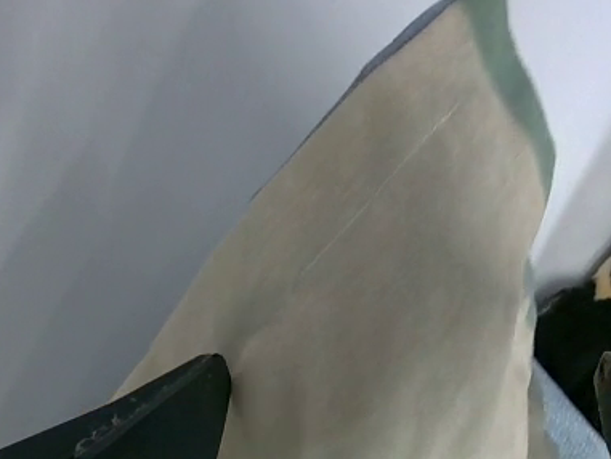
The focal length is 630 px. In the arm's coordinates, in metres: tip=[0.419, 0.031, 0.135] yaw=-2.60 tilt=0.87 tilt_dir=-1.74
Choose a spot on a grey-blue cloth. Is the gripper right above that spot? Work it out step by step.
Grey-blue cloth: pixel (582, 453)
Spot straight below the gripper: (228, 282)
Gap right in the picture: about 0.123 m
Gap up in the picture: about -0.080 m
Picture right, in the arm's axes = (cos(yaw), sin(yaw)) = (cos(-2.60), sin(-2.60)) = (-0.857, -0.516)
Picture up, in the arm's axes = (-sin(yaw), cos(yaw)) = (0.516, -0.857)
Move = gap right * picture right + gap up * picture up = 0.123 * (-0.857, -0.516) + (-0.080) * (0.516, -0.857) = (-0.147, 0.005) m
New position = tip + move = (0.419, 0.031) + (-0.147, 0.005) = (0.272, 0.036) m
Distance to move = sqrt((-0.147)^2 + 0.005^2) = 0.147 m
Lined up (within 0.02 m)? 0.147 >= 0.02, so no
